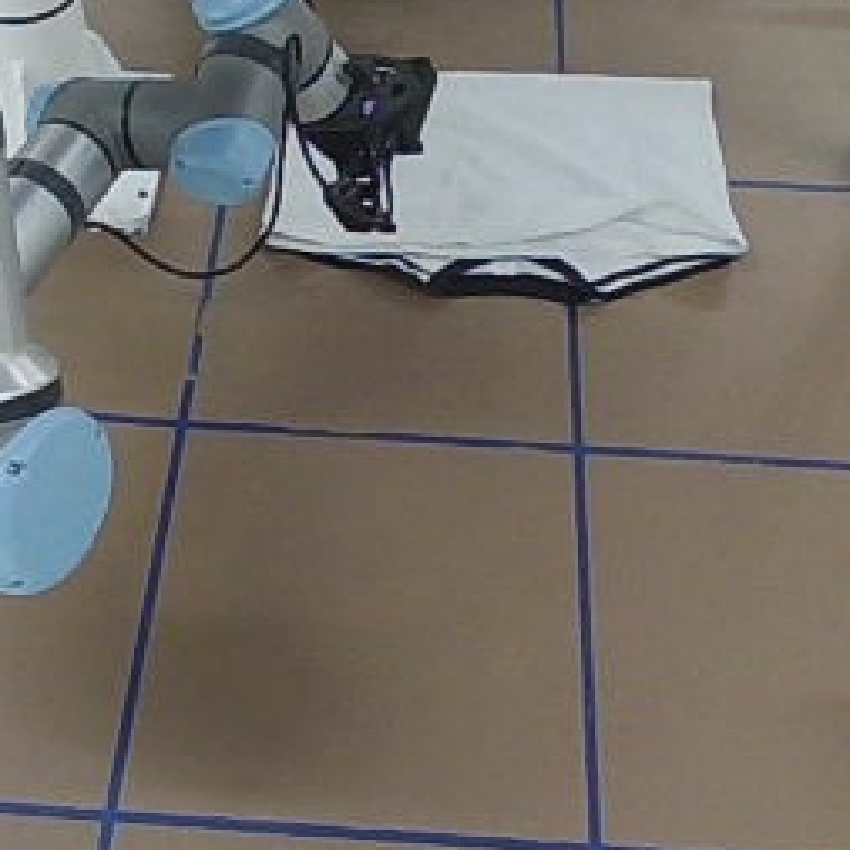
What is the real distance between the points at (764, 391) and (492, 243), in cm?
33.7
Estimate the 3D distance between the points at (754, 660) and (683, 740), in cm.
10.8
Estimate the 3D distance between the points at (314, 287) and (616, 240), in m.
0.343
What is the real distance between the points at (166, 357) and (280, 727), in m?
0.434
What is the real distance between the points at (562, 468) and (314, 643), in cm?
31.0
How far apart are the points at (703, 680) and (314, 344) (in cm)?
52.2
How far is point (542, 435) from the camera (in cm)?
125.3
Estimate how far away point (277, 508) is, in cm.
119.4
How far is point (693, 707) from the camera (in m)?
1.080
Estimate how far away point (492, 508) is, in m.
1.196
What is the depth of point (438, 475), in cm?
122.2
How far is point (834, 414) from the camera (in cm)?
126.6
